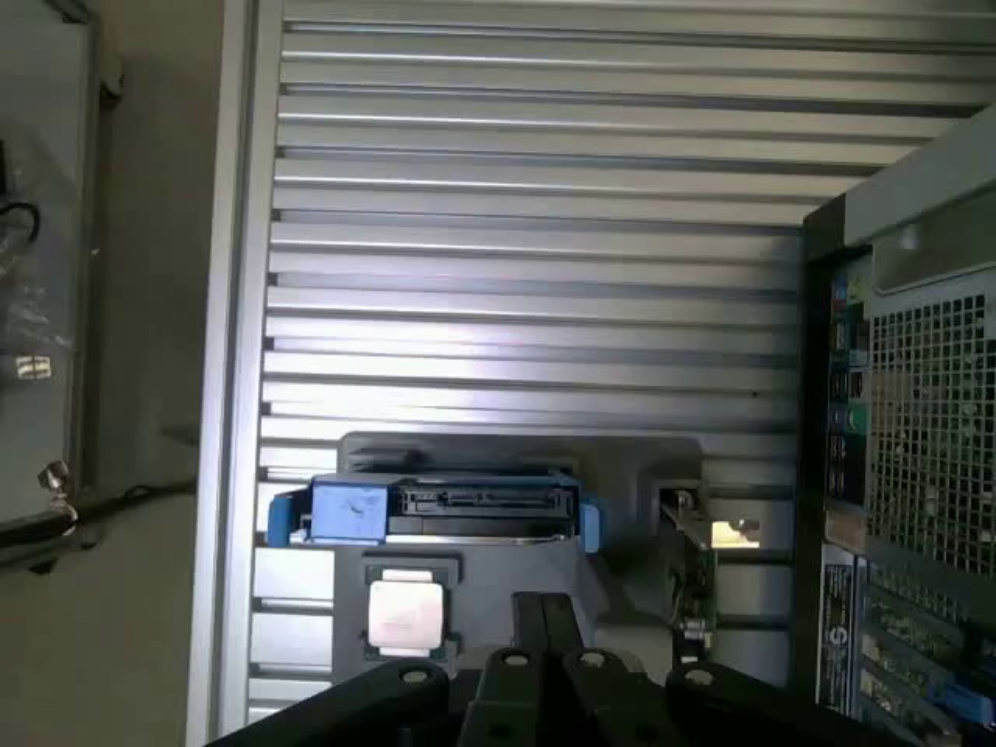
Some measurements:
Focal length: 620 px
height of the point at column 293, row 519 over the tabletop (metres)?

0.162

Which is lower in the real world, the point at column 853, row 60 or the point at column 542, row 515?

point at column 853, row 60

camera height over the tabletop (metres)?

0.375

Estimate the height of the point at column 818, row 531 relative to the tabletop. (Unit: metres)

0.020

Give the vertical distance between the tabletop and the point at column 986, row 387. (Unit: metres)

0.137

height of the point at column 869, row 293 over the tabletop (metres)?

0.057

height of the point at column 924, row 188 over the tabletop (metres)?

0.117

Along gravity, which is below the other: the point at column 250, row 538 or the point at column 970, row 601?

point at column 250, row 538

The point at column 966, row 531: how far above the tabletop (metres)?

0.129

